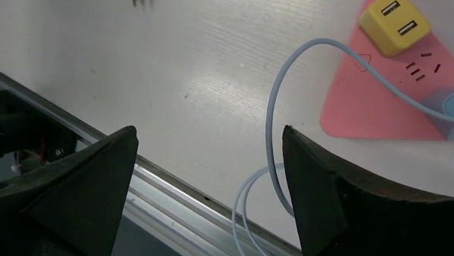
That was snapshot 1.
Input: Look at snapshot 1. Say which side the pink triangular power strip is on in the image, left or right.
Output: right
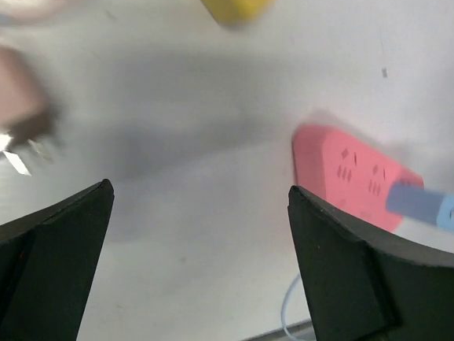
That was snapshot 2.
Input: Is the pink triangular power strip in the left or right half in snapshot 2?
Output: right
